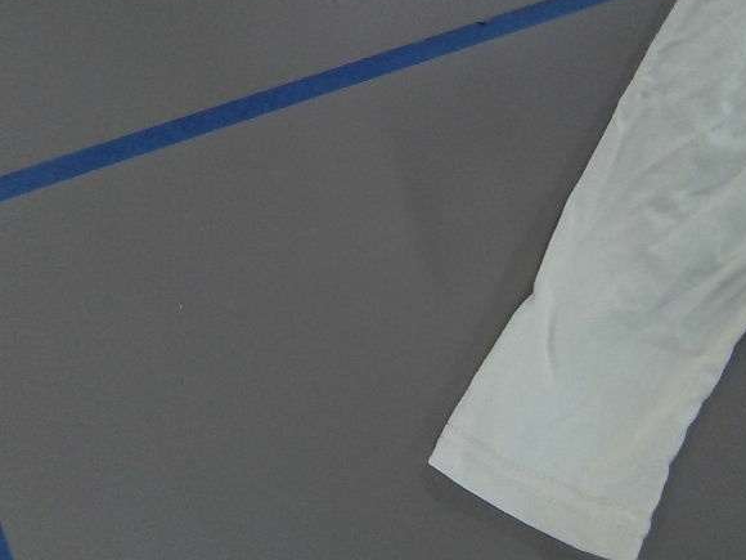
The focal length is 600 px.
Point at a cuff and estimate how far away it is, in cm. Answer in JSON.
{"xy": [553, 487], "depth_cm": 21.7}
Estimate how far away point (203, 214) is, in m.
0.211
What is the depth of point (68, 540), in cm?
20.0
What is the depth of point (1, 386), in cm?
19.8
